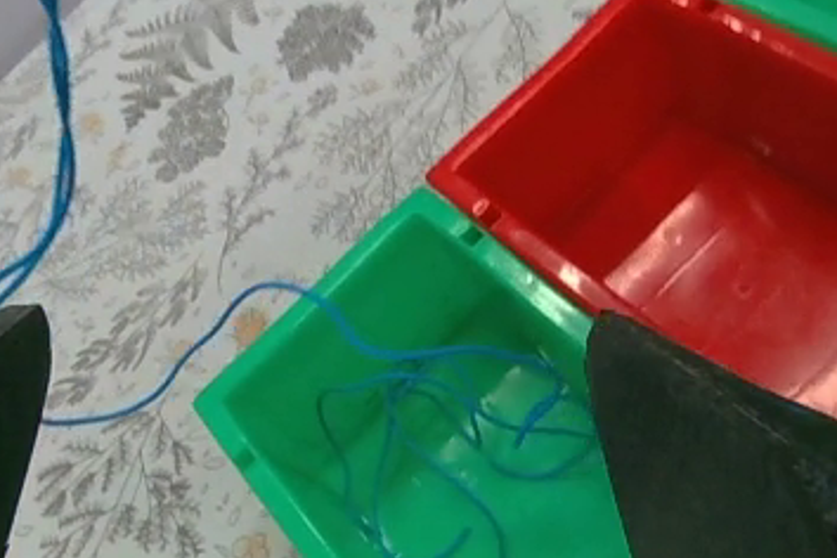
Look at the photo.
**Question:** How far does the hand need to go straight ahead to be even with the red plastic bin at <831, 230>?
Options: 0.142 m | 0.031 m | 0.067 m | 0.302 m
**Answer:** 0.142 m

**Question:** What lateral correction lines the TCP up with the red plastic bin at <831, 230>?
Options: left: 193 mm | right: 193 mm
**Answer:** right: 193 mm

